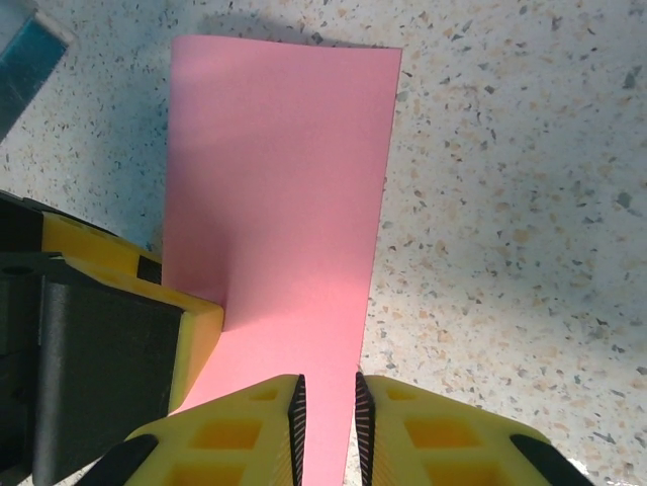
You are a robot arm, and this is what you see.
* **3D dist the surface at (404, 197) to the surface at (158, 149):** 0.121 meters
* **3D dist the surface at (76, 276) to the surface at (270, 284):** 0.073 meters
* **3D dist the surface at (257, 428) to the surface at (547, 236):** 0.097 meters
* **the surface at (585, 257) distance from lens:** 0.112 meters
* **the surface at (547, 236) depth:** 0.116 meters
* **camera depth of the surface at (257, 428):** 0.067 meters
